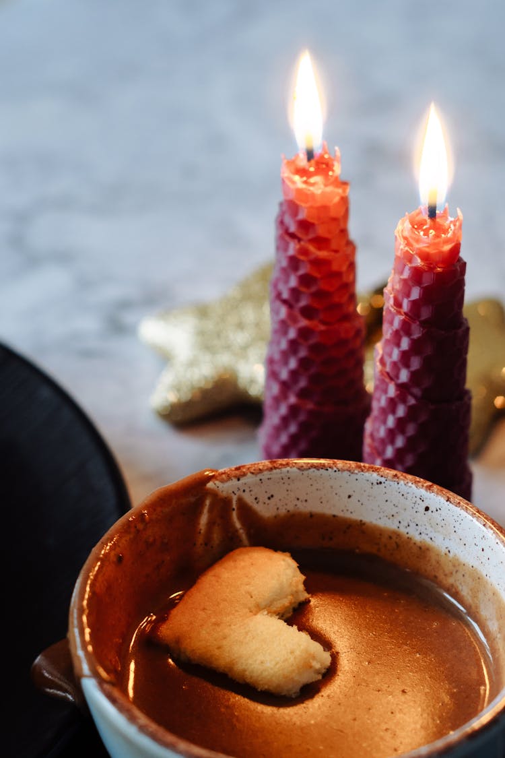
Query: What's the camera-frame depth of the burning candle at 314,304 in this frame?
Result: 42.7 cm.
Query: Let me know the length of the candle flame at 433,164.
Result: 2.7 cm.
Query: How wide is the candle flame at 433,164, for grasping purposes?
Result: 0.7 cm.
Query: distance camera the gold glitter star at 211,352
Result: 51.5 cm.
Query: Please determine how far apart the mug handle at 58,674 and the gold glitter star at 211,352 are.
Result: 17.9 cm.
